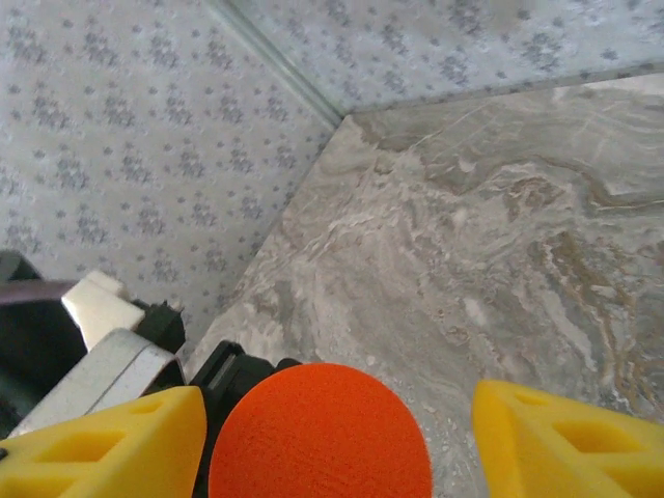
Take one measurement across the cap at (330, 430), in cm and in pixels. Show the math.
True size: about 4.7 cm
Opposite edges: (221, 430), (419, 430)
Size in the image = 419 - 221 = 198 px
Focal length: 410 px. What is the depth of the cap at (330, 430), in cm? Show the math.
Distance from the camera = focal length * true size / size in the image = 410 * 4.7 / 198 = 9.7 cm
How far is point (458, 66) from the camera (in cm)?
49.7
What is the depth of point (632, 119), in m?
0.338
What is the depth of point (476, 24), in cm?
42.4
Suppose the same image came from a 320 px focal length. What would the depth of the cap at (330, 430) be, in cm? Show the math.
Distance from the camera = focal length * true size / size in the image = 320 * 4.7 / 198 = 7.6 cm
